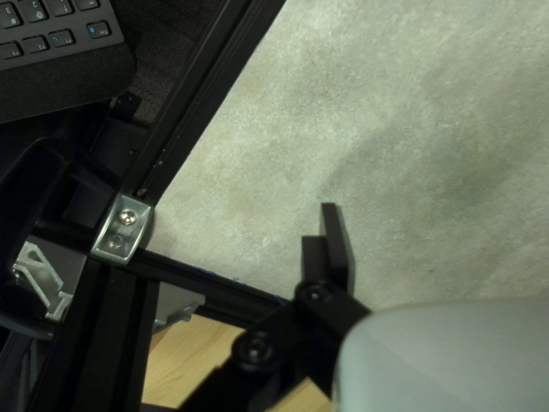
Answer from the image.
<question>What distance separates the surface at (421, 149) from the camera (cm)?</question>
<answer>Roughly 22.3 cm.</answer>
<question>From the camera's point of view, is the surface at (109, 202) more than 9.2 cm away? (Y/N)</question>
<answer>Y.</answer>
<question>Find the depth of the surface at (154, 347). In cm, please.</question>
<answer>Roughly 29.7 cm.</answer>
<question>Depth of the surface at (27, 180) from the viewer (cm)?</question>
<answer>Roughly 27.9 cm.</answer>
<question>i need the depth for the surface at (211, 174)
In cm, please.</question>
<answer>Roughly 21.5 cm.</answer>
